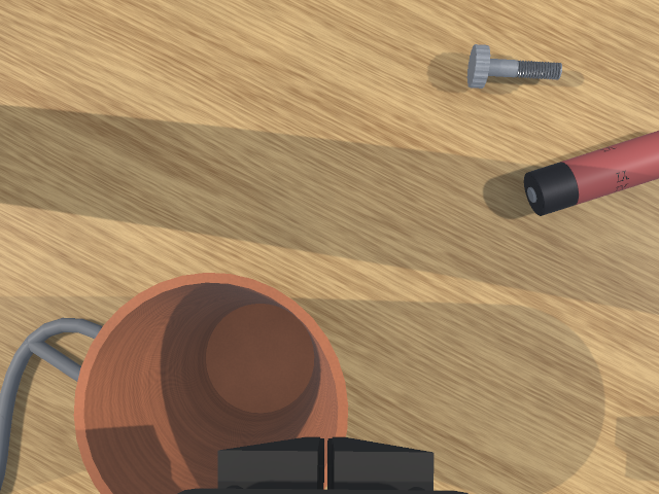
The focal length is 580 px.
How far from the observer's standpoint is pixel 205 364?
0.271 m

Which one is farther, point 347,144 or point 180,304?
point 347,144

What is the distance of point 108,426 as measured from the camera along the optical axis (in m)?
0.184

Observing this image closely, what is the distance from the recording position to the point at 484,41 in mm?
278

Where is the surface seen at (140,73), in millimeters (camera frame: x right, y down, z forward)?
(-92, -85, 282)

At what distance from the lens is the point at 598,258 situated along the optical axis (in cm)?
27.3

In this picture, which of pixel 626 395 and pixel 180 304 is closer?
pixel 180 304

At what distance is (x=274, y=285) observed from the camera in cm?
27.6

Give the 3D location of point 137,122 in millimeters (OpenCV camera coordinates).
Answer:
(-93, -60, 281)

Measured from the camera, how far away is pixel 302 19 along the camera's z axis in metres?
0.281

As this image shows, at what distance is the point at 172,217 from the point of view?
0.279m

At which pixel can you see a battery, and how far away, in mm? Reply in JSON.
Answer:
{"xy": [593, 174], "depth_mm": 253}

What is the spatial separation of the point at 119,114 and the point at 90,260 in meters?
0.072

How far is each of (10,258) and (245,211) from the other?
11.6 centimetres

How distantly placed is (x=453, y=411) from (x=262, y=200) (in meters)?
0.135

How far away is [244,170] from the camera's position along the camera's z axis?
10.97 inches

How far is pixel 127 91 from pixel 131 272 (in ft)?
0.290

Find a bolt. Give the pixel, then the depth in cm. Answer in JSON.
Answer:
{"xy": [506, 68], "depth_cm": 26.4}

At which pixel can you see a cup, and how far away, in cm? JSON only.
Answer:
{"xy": [202, 383], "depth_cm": 26.2}
